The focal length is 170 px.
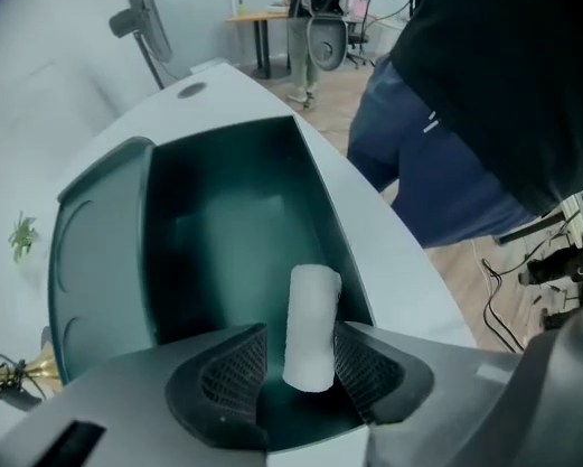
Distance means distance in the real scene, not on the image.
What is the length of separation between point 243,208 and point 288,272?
8.3 cm

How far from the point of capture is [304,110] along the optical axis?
134.1 centimetres

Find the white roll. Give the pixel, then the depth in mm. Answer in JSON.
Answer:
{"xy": [311, 314], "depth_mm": 108}

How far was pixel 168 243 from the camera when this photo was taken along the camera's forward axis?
0.469 feet

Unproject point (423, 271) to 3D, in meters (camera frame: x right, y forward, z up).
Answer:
(0.154, 0.163, -0.045)

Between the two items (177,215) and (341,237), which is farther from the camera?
(177,215)

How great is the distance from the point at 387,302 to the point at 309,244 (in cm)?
10.5

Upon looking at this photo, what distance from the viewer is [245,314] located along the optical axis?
148 millimetres

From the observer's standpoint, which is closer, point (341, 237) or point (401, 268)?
point (341, 237)

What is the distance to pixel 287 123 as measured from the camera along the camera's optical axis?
148mm

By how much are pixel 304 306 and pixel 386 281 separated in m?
0.105

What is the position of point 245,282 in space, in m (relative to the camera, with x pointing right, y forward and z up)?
(-0.044, 0.157, -0.047)

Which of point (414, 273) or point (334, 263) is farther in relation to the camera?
point (414, 273)

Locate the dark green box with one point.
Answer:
(103, 253)

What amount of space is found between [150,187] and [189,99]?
293mm

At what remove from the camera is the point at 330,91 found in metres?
1.468

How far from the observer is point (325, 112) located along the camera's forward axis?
4.367 ft

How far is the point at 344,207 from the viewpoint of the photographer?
0.186 meters

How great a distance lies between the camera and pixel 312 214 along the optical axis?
0.166m
